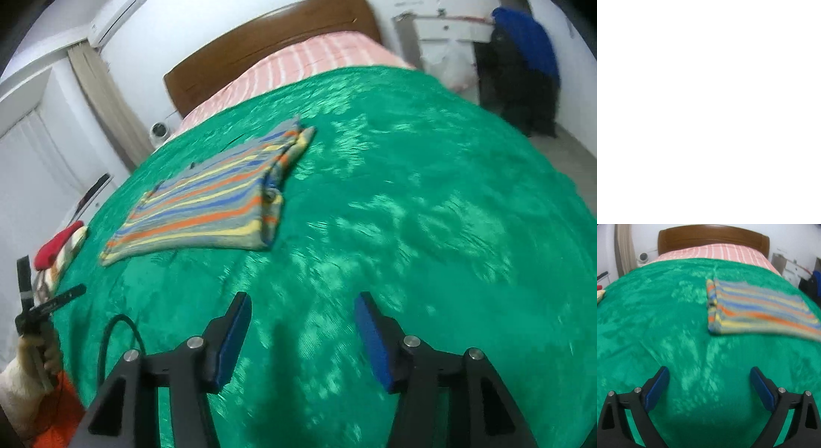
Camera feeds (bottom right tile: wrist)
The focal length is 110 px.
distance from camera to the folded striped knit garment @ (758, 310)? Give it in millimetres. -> 199 mm.
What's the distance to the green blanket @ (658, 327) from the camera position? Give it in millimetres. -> 158 mm.
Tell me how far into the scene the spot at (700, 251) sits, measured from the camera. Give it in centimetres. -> 105.1 cm.
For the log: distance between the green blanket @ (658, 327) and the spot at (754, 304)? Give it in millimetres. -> 205 mm.
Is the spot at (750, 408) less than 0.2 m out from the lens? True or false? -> True.
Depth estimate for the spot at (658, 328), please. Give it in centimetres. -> 15.6 cm.
